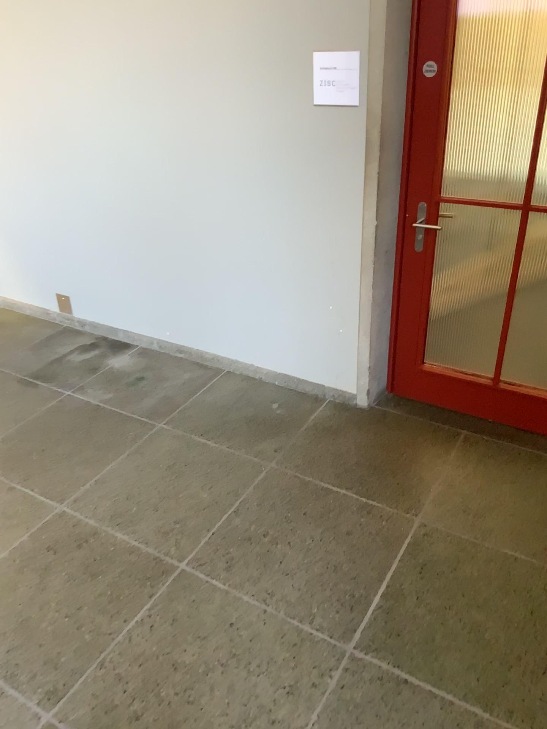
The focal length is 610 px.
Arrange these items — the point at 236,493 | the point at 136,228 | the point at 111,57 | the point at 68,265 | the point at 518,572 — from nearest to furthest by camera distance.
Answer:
the point at 518,572
the point at 236,493
the point at 111,57
the point at 136,228
the point at 68,265

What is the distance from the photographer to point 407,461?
9.38 ft

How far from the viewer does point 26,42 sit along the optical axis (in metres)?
3.38

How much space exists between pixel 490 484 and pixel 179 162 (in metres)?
2.21

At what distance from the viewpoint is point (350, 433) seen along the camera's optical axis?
3.07 meters

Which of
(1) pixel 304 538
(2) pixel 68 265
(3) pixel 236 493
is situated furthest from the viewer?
(2) pixel 68 265

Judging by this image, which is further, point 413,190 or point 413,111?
point 413,190

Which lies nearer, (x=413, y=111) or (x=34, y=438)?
(x=413, y=111)

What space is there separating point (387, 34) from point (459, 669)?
2.31 m

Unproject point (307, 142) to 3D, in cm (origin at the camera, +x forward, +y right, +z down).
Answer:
(275, 16, -97)

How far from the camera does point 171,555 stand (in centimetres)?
243

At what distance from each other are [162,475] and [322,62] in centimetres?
196

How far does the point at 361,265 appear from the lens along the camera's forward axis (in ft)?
9.29

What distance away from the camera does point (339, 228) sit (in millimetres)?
2857

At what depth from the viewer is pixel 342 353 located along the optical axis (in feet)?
10.5

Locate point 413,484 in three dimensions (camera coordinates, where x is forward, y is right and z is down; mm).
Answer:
(2721, 633, 573)

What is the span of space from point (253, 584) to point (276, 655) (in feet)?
0.99

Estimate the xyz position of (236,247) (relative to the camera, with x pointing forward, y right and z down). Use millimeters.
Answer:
(3258, -193, -586)

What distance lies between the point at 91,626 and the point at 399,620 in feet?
3.60

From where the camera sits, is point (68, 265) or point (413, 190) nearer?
point (413, 190)

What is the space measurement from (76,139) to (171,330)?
48.7 inches

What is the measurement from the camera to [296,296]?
10.5ft

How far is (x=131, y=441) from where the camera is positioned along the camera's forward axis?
309cm
